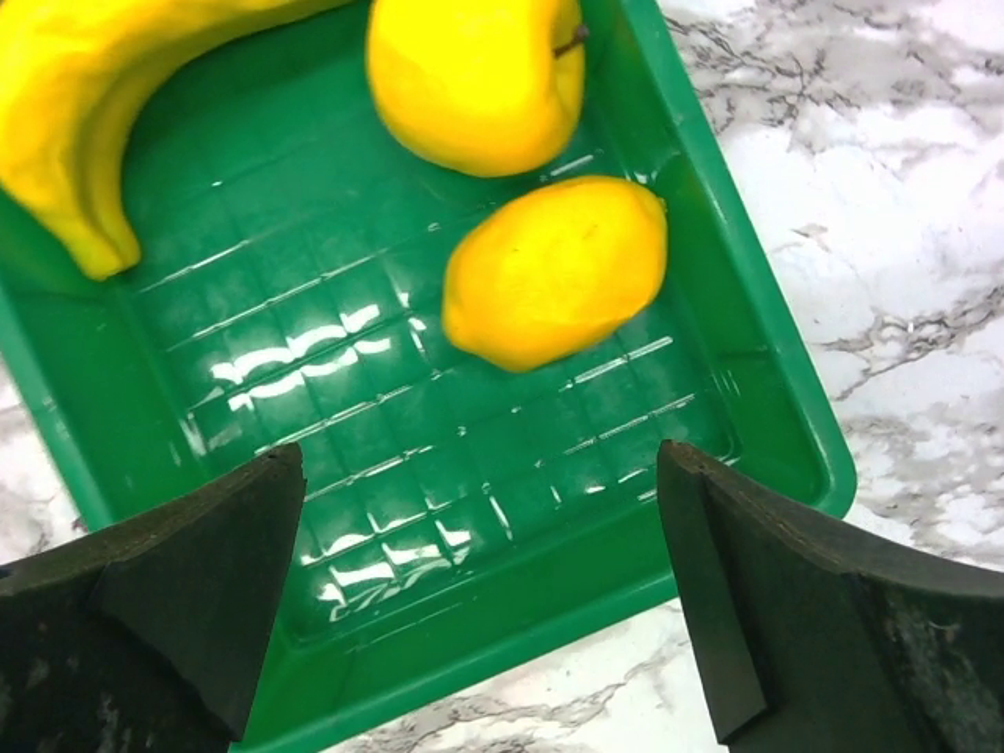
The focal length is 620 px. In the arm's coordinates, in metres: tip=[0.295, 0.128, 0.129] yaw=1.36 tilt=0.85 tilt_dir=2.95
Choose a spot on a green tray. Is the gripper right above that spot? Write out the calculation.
Green tray: pixel (479, 529)
Where the gripper would land: (502, 422)
Offset right in the image ≈ -0.012 m
Offset up in the image ≈ -0.046 m
Image right, in the arm's axes = (cos(yaw), sin(yaw)) = (cos(1.36), sin(1.36)) = (0.209, 0.978)
Image up, in the arm's axes = (-sin(yaw), cos(yaw)) = (-0.978, 0.209)
Move = offset right * image right + offset up * image up = -0.012 * (0.209, 0.978) + (-0.046) * (-0.978, 0.209) = (0.042, -0.021) m
New position = tip + move = (0.295, 0.128) + (0.042, -0.021) = (0.337, 0.107) m
Length of the move = sqrt(0.042^2 + (-0.021)^2) = 0.047 m
Lined up (within 0.02 m)? 0.047 >= 0.02, so no
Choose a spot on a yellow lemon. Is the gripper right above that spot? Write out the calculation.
Yellow lemon: pixel (567, 262)
Where the gripper would land: (502, 422)
Offset right in the image ≈ 0.024 m
Offset up in the image ≈ 0.056 m
Image right, in the arm's axes = (cos(yaw), sin(yaw)) = (cos(1.36), sin(1.36)) = (0.209, 0.978)
Image up, in the arm's axes = (-sin(yaw), cos(yaw)) = (-0.978, 0.209)
Move = offset right * image right + offset up * image up = 0.024 * (0.209, 0.978) + 0.056 * (-0.978, 0.209) = (-0.050, 0.035) m
New position = tip + move = (0.295, 0.128) + (-0.050, 0.035) = (0.245, 0.163) m
Length of the move = sqrt((-0.050)^2 + 0.035^2) = 0.061 m
Lined up (within 0.02 m)? 0.061 >= 0.02, so no
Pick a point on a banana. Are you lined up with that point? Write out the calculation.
Banana: pixel (82, 63)
Where the gripper would land: (502, 422)
Offset right in the image ≈ -0.130 m
Offset up in the image ≈ 0.123 m
Image right, in the arm's axes = (cos(yaw), sin(yaw)) = (cos(1.36), sin(1.36)) = (0.209, 0.978)
Image up, in the arm's axes = (-sin(yaw), cos(yaw)) = (-0.978, 0.209)
Move = offset right * image right + offset up * image up = -0.130 * (0.209, 0.978) + 0.123 * (-0.978, 0.209) = (-0.147, -0.101) m
New position = tip + move = (0.295, 0.128) + (-0.147, -0.101) = (0.148, 0.027) m
Length of the move = sqrt((-0.147)^2 + (-0.101)^2) = 0.178 m
Lined up (within 0.02 m)? 0.178 >= 0.02, so no
